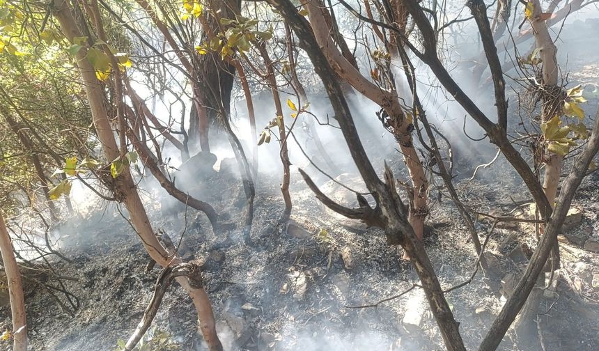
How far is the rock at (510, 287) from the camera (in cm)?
269.3
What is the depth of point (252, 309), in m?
3.264
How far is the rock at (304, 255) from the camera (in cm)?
375.8
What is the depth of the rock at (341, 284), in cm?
335.2
